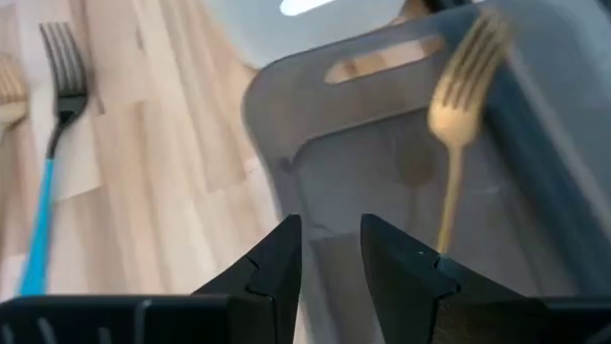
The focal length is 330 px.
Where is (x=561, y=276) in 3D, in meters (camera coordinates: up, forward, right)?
(-0.057, 0.182, 0.141)

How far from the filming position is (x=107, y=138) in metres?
0.235

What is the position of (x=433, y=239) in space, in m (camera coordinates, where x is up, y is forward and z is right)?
(-0.039, 0.193, 0.074)

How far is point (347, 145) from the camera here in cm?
21.2

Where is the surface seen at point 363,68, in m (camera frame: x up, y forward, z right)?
(0.067, 0.216, 0.038)

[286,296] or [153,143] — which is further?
[153,143]

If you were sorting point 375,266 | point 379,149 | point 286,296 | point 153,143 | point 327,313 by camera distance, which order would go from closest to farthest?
point 286,296, point 375,266, point 327,313, point 379,149, point 153,143

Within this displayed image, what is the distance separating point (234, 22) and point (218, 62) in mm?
63

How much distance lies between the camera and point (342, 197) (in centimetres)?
20.5

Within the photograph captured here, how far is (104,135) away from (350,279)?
7.71 inches

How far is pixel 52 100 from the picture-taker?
0.248 metres

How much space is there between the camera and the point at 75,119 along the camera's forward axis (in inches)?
9.50

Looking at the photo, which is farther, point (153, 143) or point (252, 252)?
point (153, 143)

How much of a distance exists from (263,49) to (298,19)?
0.033 meters

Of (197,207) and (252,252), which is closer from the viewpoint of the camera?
(252,252)

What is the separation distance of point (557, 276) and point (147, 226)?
0.246m

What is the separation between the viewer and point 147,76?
244 mm

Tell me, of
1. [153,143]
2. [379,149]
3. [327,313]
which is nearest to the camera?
[327,313]

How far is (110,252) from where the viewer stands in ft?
0.705

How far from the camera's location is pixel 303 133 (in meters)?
0.208

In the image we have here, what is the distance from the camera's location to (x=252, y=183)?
215mm

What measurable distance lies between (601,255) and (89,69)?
349mm

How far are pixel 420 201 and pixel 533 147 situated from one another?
0.225 feet
